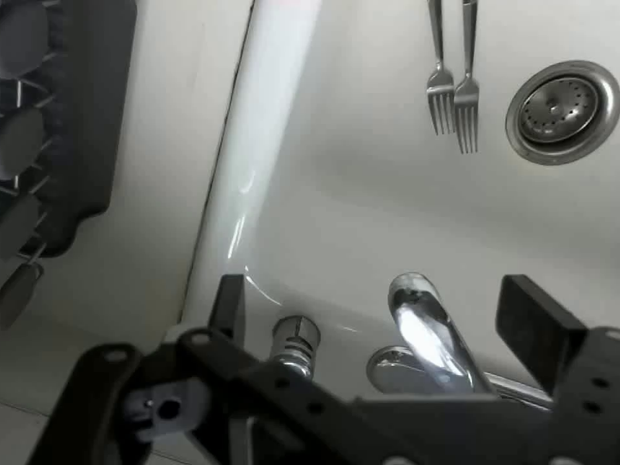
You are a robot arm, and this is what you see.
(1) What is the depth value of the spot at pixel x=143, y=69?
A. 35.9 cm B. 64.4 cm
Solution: A. 35.9 cm
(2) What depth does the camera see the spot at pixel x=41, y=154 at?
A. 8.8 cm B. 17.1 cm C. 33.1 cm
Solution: C. 33.1 cm
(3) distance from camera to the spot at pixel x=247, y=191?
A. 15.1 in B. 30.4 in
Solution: A. 15.1 in
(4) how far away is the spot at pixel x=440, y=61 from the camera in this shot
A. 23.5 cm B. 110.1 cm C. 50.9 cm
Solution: C. 50.9 cm
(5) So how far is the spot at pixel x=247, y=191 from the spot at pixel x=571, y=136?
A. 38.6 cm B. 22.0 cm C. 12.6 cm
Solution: A. 38.6 cm
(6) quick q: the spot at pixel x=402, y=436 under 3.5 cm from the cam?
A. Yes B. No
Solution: B. No
